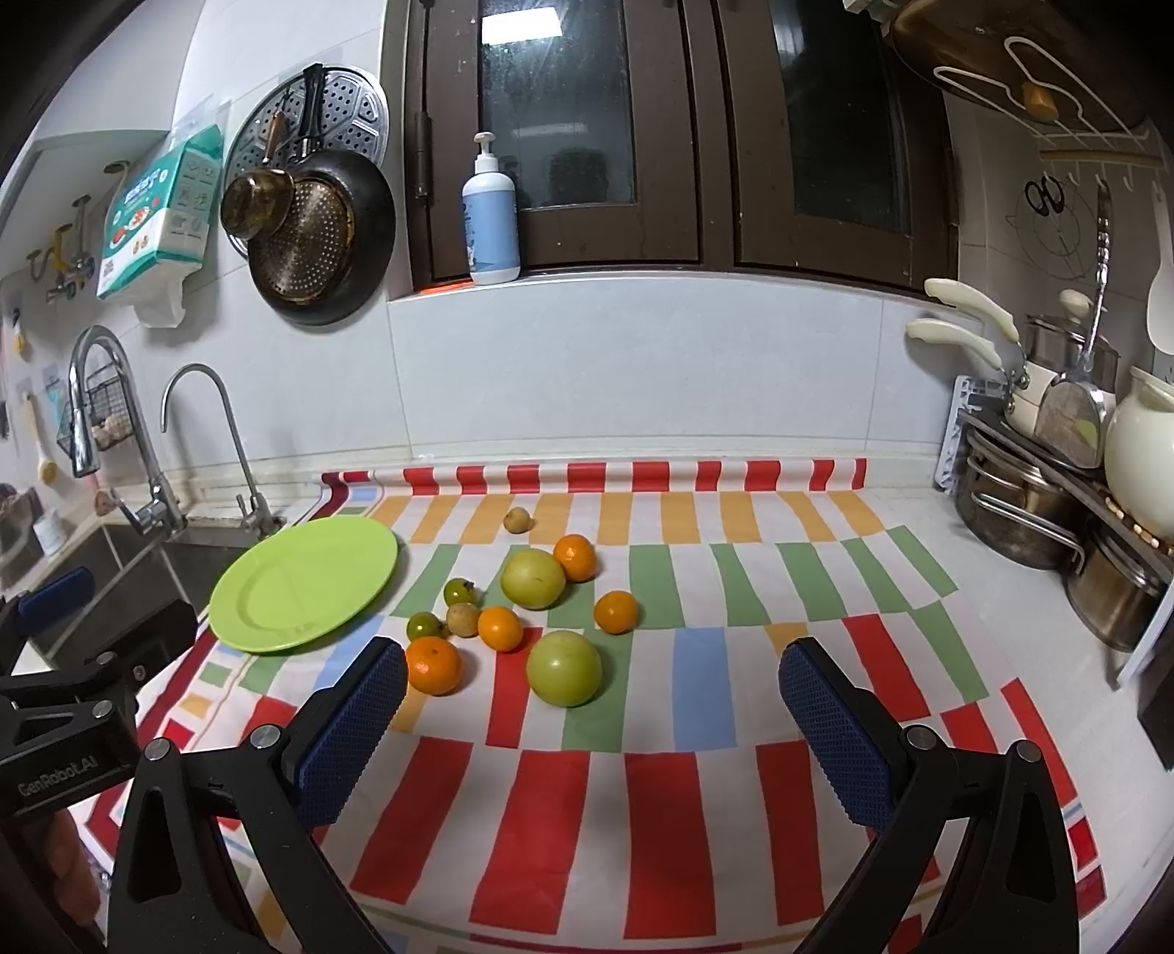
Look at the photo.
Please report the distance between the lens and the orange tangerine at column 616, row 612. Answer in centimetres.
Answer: Around 32.3 centimetres.
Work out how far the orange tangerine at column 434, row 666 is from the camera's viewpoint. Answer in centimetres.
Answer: Depth: 27.1 centimetres.
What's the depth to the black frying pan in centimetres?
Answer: Depth: 38.1 centimetres.
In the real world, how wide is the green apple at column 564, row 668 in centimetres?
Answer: Looks like 4.7 centimetres.
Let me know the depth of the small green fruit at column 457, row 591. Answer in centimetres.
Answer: I'd estimate 35.0 centimetres.
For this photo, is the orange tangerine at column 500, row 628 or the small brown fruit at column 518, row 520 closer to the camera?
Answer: Going with the orange tangerine.
